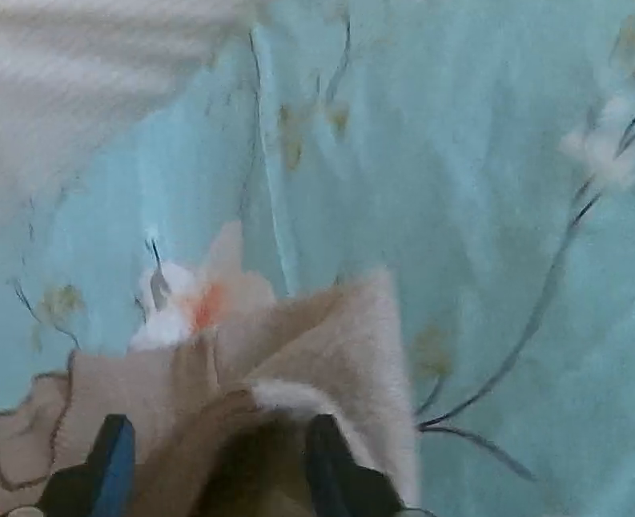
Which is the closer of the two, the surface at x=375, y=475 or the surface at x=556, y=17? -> surface at x=375, y=475
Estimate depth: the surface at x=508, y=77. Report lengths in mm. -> 193
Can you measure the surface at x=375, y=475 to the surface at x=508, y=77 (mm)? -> 172
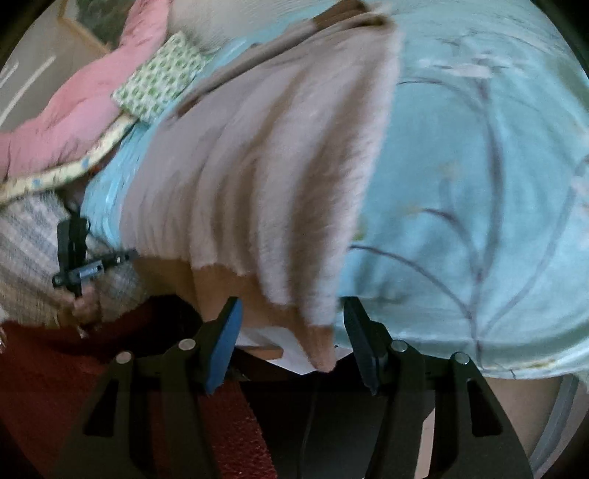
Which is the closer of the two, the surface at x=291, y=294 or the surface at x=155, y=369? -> surface at x=155, y=369
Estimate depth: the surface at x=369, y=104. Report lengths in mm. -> 76
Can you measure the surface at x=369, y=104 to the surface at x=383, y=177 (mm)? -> 32
